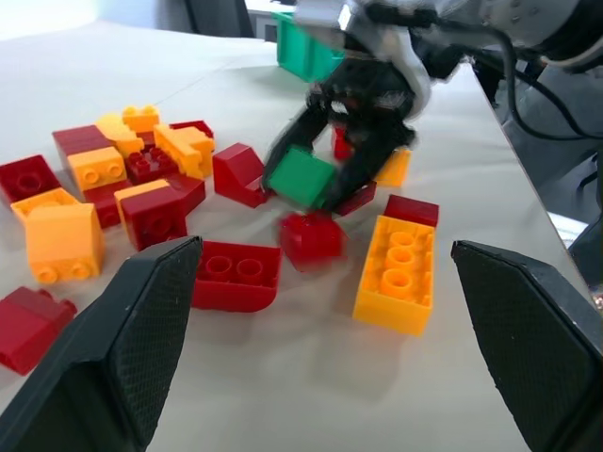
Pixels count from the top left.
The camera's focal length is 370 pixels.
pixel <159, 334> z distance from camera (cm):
7.3
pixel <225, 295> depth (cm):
18.4
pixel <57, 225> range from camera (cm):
20.0
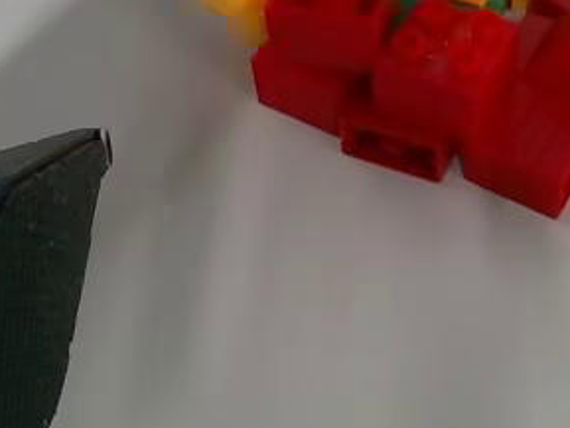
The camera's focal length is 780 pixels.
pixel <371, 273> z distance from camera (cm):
20.3
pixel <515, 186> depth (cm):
20.6
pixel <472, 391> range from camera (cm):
17.9
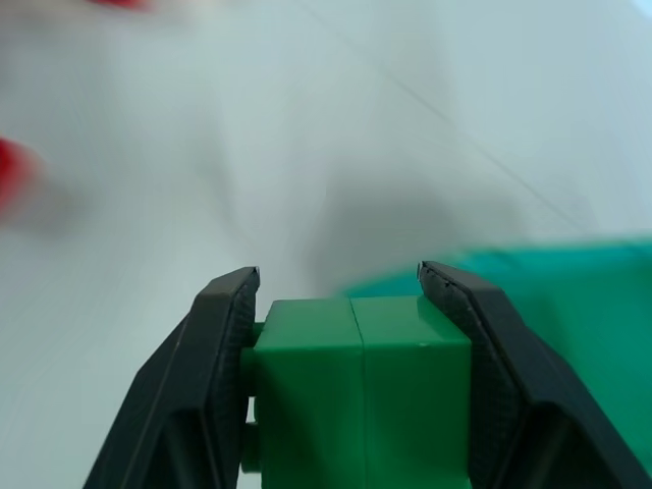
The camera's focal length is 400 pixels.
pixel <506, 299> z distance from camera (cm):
7.7
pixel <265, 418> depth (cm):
7.2
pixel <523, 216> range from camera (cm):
31.4
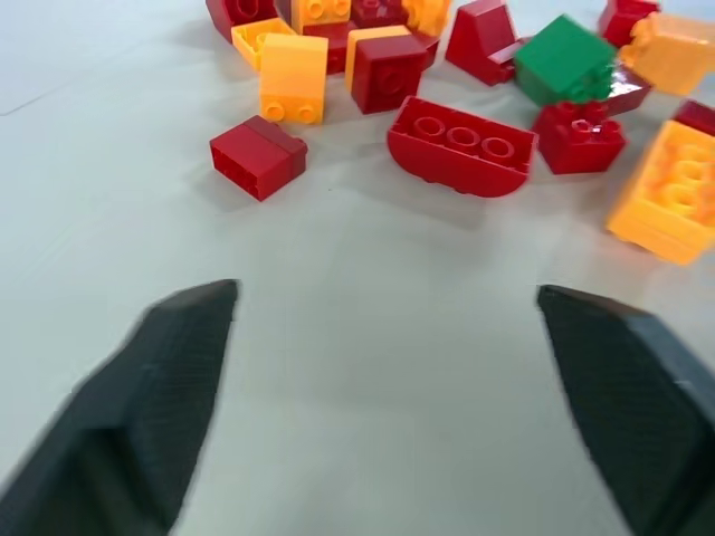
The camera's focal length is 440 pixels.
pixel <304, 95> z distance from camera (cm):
22.5
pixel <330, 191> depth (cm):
21.0
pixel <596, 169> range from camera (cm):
22.1
